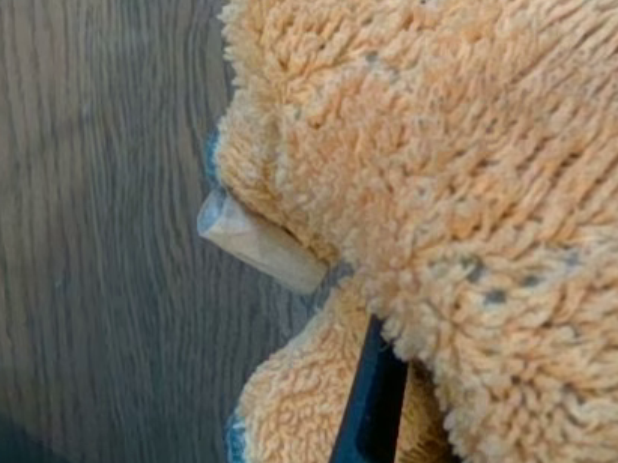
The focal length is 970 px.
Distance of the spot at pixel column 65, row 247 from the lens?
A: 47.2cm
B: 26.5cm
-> A: 47.2cm
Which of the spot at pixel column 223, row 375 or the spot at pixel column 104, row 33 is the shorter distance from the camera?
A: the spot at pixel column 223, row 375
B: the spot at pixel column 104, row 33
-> B: the spot at pixel column 104, row 33
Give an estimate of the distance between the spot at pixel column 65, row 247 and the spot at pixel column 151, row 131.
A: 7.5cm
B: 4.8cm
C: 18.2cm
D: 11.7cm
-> A: 7.5cm
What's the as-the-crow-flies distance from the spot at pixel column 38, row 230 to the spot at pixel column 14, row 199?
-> 1.8cm.
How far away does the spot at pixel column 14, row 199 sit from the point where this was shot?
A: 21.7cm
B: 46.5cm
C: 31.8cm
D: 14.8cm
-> B: 46.5cm
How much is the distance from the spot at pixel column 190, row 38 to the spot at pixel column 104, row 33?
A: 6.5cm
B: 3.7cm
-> B: 3.7cm
